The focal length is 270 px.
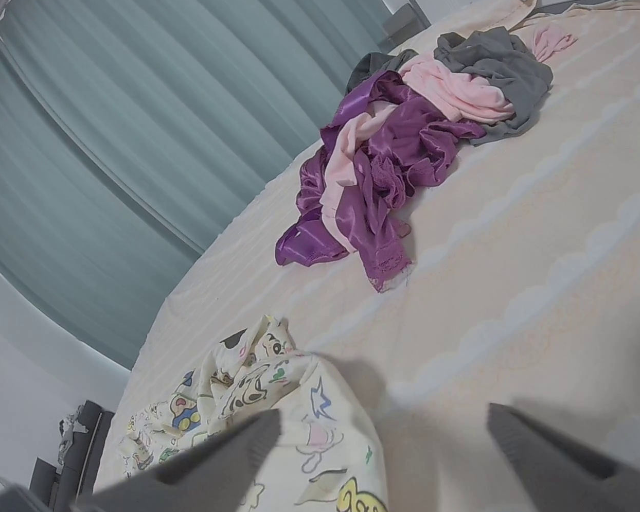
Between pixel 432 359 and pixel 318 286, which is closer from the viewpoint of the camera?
pixel 432 359

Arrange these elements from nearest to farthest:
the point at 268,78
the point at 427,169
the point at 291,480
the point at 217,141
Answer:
the point at 291,480
the point at 427,169
the point at 268,78
the point at 217,141

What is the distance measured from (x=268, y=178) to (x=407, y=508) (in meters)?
1.537

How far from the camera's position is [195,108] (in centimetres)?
128.1

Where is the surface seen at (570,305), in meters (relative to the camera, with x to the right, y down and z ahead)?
(0.110, 0.021, 0.084)

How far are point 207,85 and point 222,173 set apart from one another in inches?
18.55

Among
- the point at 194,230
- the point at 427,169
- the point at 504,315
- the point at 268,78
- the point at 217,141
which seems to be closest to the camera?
the point at 504,315

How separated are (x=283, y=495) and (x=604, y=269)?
216 mm

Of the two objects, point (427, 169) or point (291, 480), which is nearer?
point (291, 480)

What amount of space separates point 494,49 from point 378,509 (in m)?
0.423

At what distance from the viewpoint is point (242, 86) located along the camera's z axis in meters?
1.250

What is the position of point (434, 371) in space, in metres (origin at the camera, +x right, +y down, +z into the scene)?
(0.056, 0.059, 0.118)

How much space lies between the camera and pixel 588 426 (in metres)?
0.052

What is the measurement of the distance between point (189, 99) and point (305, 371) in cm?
157.2

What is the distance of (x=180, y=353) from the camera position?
507mm

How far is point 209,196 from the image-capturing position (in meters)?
1.513

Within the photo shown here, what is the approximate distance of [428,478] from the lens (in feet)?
0.278

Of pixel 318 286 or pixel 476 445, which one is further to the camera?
pixel 318 286

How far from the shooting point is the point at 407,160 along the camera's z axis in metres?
0.245

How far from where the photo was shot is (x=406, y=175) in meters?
0.231

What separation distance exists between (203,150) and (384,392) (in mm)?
1565

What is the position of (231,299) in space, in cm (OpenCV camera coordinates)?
(-15.5, 7.2, 45.7)

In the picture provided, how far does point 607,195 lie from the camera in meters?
0.094
